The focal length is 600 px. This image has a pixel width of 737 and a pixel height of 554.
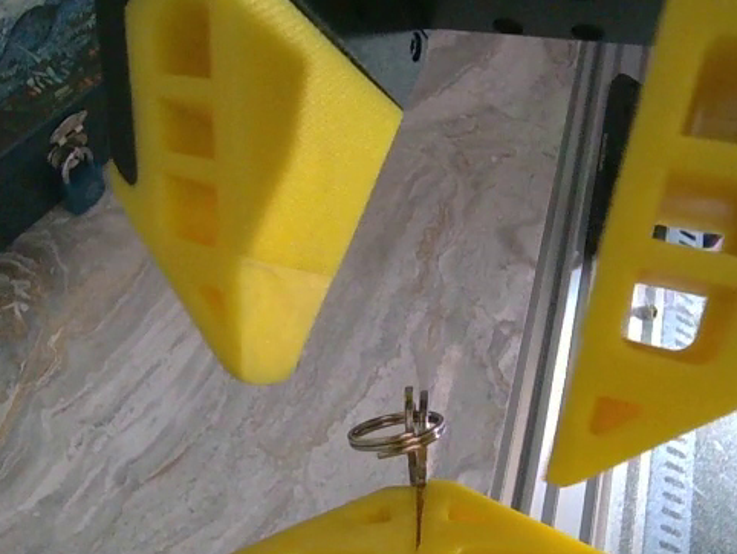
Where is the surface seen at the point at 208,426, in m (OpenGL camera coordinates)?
(-0.084, -0.079, -0.321)

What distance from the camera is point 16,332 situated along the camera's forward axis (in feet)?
1.013

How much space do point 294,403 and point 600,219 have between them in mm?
291

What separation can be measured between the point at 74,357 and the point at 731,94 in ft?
1.047

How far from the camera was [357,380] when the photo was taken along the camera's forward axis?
358mm

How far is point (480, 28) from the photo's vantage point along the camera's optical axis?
12.0 centimetres

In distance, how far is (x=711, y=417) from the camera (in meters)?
0.064

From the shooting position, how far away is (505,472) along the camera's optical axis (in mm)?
366

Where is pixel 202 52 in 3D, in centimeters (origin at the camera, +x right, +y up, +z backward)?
(-2.4, 3.2, -8.8)

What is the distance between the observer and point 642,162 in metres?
0.061

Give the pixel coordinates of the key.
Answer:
(416, 467)

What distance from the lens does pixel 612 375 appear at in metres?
0.068

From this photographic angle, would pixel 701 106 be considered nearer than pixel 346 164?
Yes

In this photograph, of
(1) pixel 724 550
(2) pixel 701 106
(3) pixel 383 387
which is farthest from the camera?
(1) pixel 724 550

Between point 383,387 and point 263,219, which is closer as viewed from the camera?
point 263,219

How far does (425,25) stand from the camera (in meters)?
0.125

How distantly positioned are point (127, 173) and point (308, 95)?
0.030 m

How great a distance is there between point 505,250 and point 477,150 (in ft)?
0.274

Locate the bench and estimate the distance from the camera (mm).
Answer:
(141, 508), 296 mm
